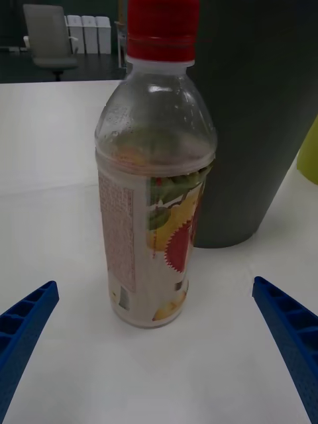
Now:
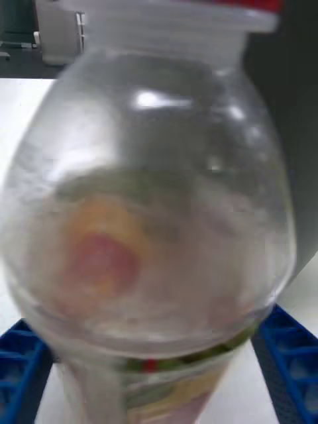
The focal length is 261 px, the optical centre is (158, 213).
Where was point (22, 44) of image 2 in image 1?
[12, 49]
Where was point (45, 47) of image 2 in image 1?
[35, 50]
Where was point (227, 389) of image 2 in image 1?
[218, 284]
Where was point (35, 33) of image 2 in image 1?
[24, 37]
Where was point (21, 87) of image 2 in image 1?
[29, 90]
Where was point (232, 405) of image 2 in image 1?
[221, 291]
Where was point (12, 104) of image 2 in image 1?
[26, 105]
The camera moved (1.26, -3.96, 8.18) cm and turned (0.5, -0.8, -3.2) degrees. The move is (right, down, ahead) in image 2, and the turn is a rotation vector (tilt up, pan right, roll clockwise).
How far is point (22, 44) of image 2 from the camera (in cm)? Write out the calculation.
Same point in image 1: (12, 49)
Lens distortion: small
Without the rotation = (12, 49) rotated by (-0.5, 0.8, 3.2) degrees = (27, 46)
Shift in x = 27 − 22 = 5 px, too small to triangulate
Estimated depth ≈ 299.2 cm
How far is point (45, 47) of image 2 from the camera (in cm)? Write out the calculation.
Same point in image 1: (35, 50)
Lens distortion: small
Without the rotation = (35, 50) rotated by (-0.5, 0.8, 3.2) degrees = (49, 48)
Shift in x = 49 − 45 = 4 px, too small to triangulate
Estimated depth ≈ 270.1 cm
